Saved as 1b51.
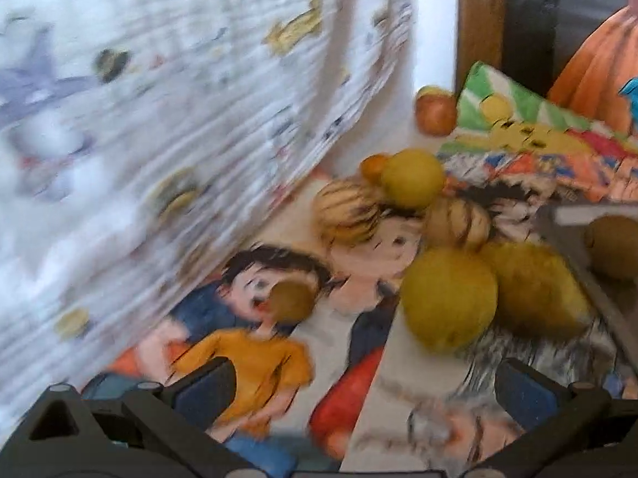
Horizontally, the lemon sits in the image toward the right.
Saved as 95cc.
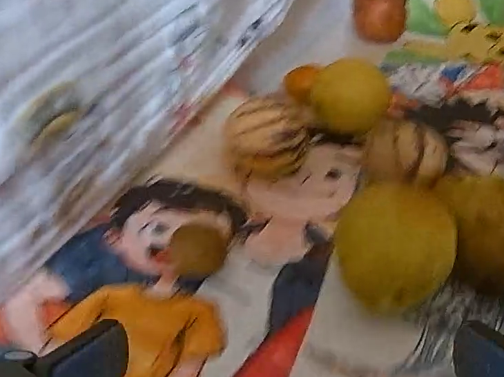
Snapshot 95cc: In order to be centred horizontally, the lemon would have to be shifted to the left.
